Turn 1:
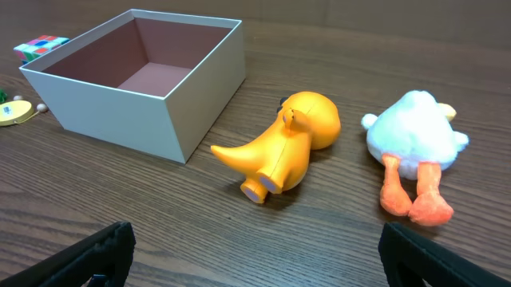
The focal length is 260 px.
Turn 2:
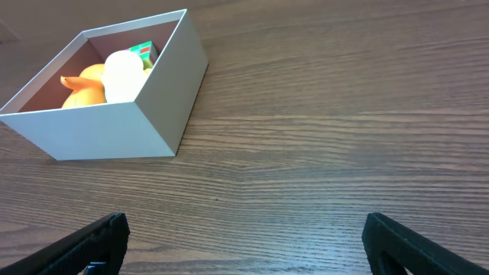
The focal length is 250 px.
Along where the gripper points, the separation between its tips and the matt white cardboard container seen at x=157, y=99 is 18.3cm.
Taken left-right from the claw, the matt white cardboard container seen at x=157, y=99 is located 9.2cm to the left.
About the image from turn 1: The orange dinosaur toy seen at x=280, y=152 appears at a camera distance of 23.2cm.
